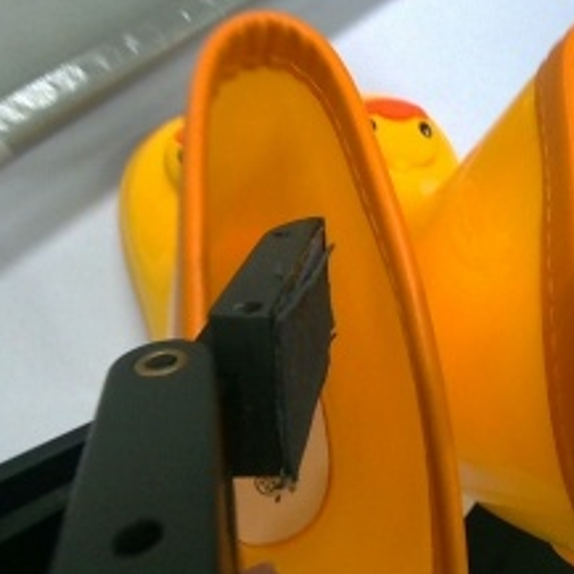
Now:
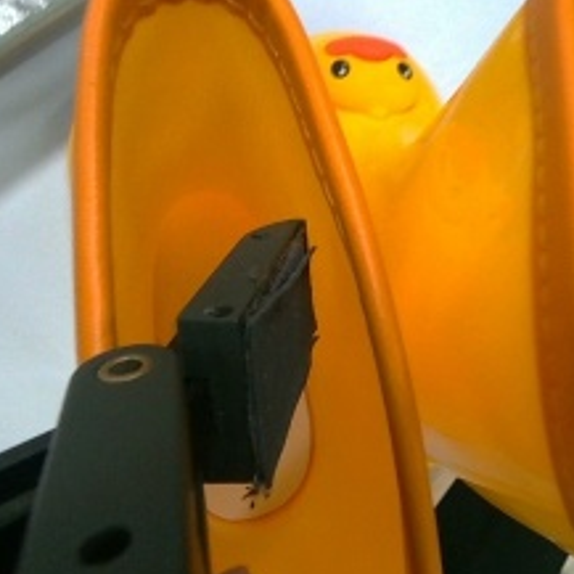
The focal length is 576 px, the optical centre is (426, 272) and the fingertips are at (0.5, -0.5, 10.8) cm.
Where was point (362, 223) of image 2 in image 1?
[404, 245]
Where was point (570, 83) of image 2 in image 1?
[573, 138]
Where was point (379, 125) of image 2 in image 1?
[401, 177]
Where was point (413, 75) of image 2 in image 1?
[433, 133]
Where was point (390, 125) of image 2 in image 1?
[411, 177]
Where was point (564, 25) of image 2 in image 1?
[569, 93]
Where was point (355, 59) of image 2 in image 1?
[381, 118]
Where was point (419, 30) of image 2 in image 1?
[439, 95]
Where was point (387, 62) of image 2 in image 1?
[410, 121]
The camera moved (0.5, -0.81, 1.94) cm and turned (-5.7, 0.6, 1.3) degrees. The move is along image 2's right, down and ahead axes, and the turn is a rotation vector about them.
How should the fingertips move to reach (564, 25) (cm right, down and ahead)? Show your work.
In image 1: (569, 93)
Lens distortion: small
Corrected for the turn = (569, 93) rotated by (5.7, -0.6, -1.3) degrees = (563, 25)
Shift in x = 563 - 564 = -1 px, too small to triangulate
Depth by eye ~ 12.0 cm
Right of the camera = (x - centre x) * depth / focal length = (564 - 426) * 12.0 / 576 = 2.9 cm
Down from the camera = (y - centre y) * depth / focal length = (25 - 272) * 12.0 / 576 = -5.1 cm
Offset = (right, down, depth) - fingertips = (2.9, -5.1, 12.0) - (0.5, -0.5, 10.8) = (2.4, -4.6, 1.2) cm
Is that point where the fingertips would close? no
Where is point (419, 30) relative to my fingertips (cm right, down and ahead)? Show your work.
In image 1: (439, 95)
Lens distortion: small
Corrected for the turn = (439, 95) rotated by (5.7, -0.6, -1.3) degrees = (428, 30)
Shift in x = 428 - 419 = 9 px, too small to triangulate
Depth by eye ~ 32.2 cm
Right of the camera = (x - centre x) * depth / focal length = (419 - 426) * 32.2 / 576 = -0.4 cm
Down from the camera = (y - centre y) * depth / focal length = (30 - 272) * 32.2 / 576 = -13.5 cm
Offset = (right, down, depth) - fingertips = (-0.4, -13.5, 32.2) - (0.5, -0.5, 10.8) = (-0.9, -13.0, 21.4) cm
Is that point where the fingertips would close? no
